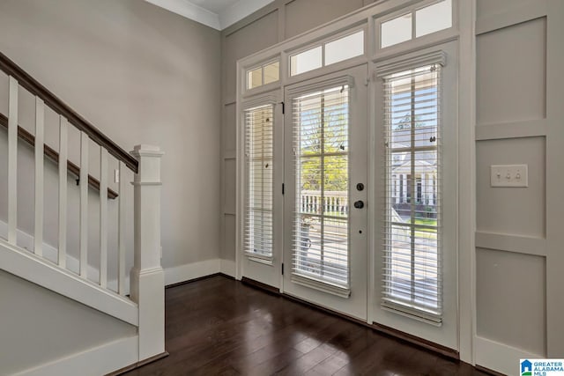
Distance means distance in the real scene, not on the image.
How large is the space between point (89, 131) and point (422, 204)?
218cm

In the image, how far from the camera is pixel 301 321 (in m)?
2.52

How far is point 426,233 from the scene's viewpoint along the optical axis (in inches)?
84.5

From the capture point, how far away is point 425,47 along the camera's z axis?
2145 millimetres

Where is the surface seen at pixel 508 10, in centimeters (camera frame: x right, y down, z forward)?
(134, -105, 182)

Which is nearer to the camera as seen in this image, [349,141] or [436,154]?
[436,154]

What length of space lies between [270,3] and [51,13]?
1997mm

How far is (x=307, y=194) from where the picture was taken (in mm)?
2881

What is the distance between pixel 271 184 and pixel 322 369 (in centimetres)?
181

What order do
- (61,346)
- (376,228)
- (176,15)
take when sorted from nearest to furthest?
(61,346), (376,228), (176,15)

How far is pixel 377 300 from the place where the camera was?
240cm

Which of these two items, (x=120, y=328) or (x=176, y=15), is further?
(x=176, y=15)

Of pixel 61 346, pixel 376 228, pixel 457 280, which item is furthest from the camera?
pixel 376 228

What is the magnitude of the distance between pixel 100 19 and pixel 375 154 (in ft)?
9.26

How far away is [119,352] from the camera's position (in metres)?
1.87

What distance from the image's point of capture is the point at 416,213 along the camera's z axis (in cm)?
219

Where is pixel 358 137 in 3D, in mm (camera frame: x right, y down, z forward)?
(621, -409, 2510)

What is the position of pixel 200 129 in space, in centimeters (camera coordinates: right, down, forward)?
(-97, -70, 367)

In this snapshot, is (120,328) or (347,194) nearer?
(120,328)

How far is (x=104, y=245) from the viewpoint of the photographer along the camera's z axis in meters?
1.89

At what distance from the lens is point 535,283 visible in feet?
5.79

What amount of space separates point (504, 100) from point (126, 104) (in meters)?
3.14

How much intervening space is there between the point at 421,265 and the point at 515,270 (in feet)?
1.73
